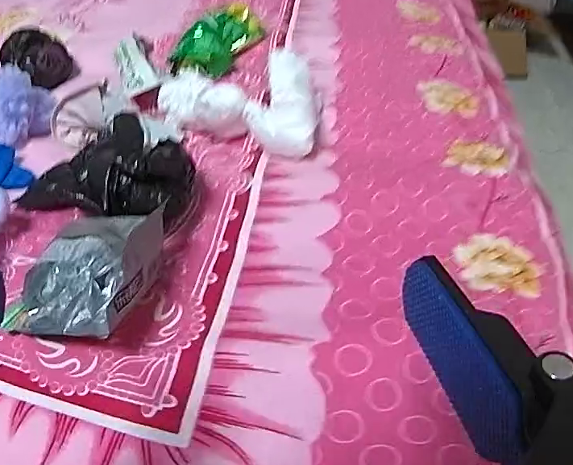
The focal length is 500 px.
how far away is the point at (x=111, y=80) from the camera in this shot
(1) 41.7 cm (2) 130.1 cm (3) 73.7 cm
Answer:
1
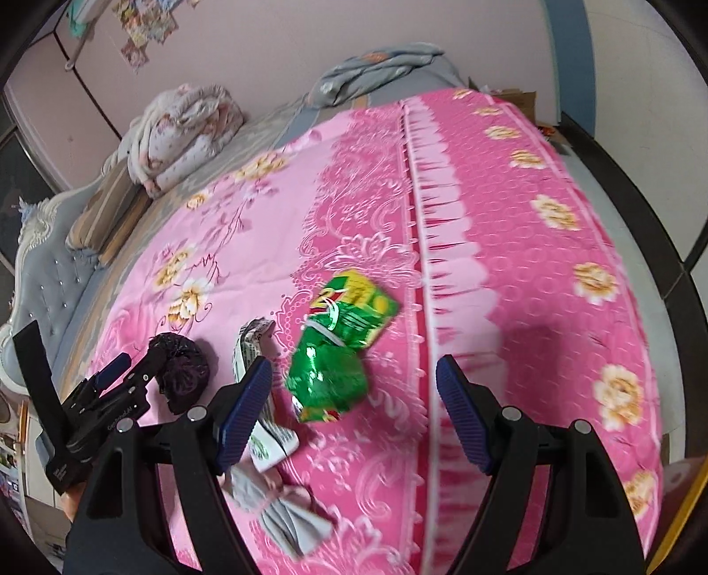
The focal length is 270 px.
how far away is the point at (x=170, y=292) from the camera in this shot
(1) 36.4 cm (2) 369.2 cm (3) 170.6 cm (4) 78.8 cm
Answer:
1
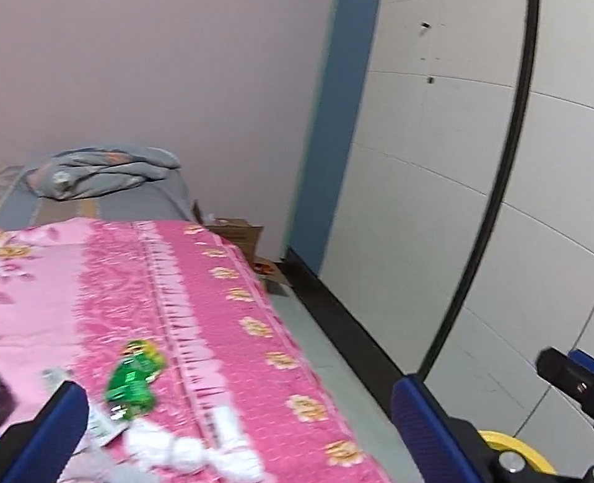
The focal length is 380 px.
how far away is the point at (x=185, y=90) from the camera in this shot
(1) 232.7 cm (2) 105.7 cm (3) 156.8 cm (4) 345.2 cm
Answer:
3
